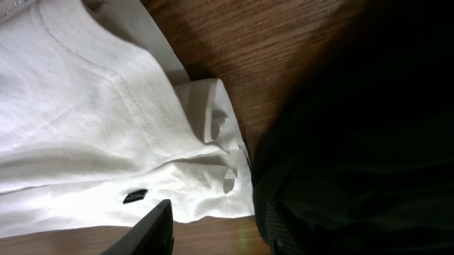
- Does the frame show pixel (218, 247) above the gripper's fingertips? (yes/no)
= No
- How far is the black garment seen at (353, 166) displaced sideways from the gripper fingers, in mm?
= 62 to the right
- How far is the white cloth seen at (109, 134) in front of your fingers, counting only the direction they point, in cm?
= 3.7
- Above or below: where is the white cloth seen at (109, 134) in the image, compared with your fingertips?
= Above
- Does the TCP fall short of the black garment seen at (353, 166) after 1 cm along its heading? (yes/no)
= Yes
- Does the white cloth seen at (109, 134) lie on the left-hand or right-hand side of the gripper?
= left
